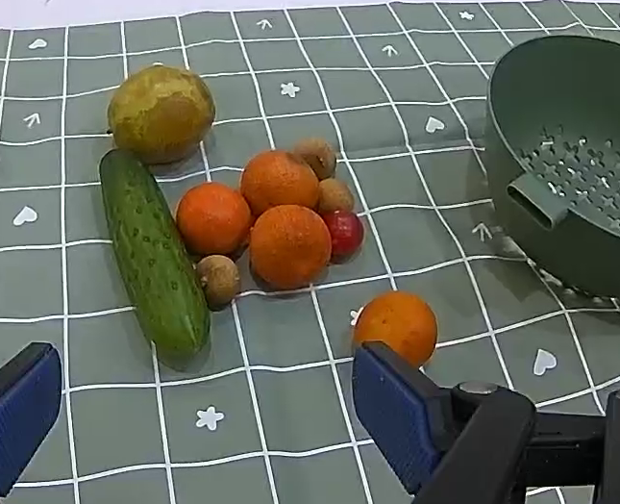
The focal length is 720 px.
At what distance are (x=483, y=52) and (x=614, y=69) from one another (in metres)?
0.135

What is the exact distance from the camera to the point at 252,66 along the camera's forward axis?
1.762 feet

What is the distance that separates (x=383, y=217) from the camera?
45.0 cm

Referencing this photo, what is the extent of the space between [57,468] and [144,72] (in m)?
0.248

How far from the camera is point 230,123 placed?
1.626 feet

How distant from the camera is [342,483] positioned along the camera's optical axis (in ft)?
1.112

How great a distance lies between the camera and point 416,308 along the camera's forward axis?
36.8cm

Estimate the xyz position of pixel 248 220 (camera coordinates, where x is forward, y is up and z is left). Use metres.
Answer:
(0.411, 0.018, 0.035)

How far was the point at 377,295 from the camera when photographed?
414 mm

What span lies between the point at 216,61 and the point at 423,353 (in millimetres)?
296

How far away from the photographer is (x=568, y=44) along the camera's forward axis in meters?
0.469

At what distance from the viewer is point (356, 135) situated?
496 mm

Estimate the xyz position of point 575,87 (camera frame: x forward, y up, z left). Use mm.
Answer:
(490, 115, -197)

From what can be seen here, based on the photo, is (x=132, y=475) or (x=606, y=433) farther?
(x=132, y=475)

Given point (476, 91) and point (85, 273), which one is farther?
point (476, 91)

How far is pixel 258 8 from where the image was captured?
59.8 cm

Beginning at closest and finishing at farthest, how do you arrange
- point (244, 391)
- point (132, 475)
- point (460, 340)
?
point (132, 475)
point (244, 391)
point (460, 340)

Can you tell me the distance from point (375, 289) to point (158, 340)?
13.1 cm

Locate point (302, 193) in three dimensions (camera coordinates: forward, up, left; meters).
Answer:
(0.414, 0.034, 0.004)

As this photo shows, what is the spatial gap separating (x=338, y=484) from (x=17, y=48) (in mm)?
427

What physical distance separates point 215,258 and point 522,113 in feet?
0.797

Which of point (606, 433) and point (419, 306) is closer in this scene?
point (606, 433)

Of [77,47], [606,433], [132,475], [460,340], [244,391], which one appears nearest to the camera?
[606,433]
